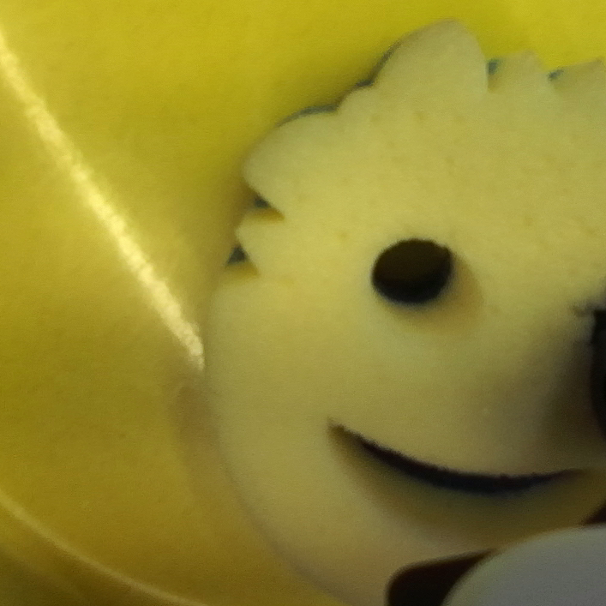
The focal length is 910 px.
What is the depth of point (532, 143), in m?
0.142
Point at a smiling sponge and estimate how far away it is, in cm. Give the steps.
Position in the image: (469, 195)
Opposite edges: (284, 555), (598, 62)
Apparent size = sqrt((598 - 284)**2 + (555 - 62)**2) = 585 px
Physical size ~ 10.2 cm
Depth = focal length * physical size / apparent size = 910 * 10.2 / 585 = 15.9 cm
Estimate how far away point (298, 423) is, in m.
0.162
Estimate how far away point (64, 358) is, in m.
0.193
